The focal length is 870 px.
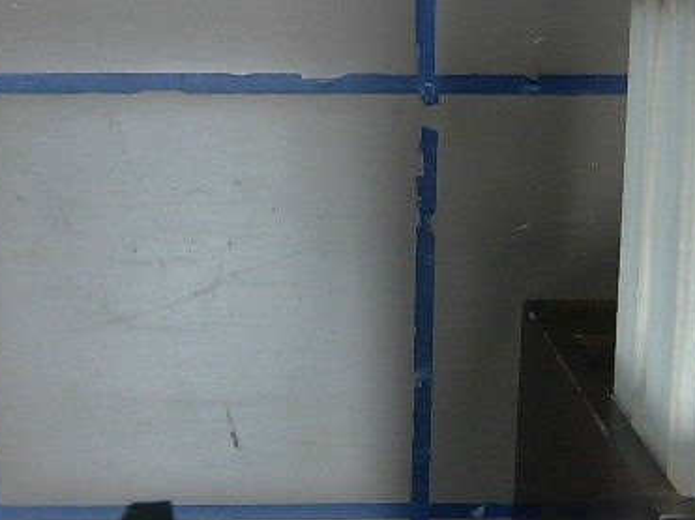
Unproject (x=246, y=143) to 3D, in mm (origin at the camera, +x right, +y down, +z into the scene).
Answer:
(-51, -59, 439)

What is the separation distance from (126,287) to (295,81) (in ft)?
0.460

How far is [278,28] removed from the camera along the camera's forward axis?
0.423 m

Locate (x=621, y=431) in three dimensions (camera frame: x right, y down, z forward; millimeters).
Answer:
(99, 62, 317)

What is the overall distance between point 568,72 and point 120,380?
285 millimetres

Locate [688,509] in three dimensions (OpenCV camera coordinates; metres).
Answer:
(0.102, 0.075, 0.262)

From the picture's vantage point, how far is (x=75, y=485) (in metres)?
0.491

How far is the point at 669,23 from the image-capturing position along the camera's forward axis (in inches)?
11.22

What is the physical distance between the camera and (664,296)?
29.6 centimetres

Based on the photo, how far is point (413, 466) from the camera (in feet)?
1.597

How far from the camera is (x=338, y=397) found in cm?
47.6

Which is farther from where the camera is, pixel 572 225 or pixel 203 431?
pixel 203 431

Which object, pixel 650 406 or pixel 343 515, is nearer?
pixel 650 406

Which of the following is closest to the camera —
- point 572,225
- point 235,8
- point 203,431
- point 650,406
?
point 650,406

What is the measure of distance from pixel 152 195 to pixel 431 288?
153 millimetres

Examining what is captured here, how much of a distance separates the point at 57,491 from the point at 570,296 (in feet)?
0.986

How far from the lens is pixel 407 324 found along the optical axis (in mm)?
464

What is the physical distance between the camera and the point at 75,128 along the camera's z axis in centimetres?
43.7

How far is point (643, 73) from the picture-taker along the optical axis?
31.3 centimetres

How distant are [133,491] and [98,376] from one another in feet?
0.228

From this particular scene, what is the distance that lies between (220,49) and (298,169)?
0.071m

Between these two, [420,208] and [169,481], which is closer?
[420,208]

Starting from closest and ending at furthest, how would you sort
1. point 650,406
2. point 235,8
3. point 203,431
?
point 650,406 < point 235,8 < point 203,431
